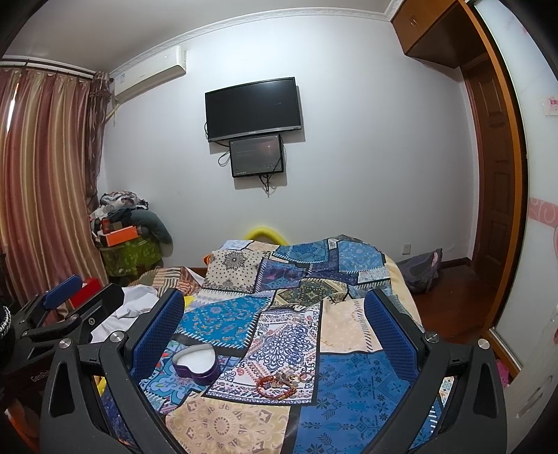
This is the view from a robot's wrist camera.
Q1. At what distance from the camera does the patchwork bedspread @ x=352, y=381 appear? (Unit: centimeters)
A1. approx. 25.6 centimeters

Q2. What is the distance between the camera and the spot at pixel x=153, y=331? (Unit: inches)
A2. approx. 3.0 inches

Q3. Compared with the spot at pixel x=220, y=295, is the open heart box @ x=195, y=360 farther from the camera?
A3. no

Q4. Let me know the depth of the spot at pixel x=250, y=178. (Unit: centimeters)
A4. approx. 166.6 centimeters

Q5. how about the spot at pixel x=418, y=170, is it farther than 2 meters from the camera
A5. no

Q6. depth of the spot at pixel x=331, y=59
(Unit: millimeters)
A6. approx. 1315 millimeters

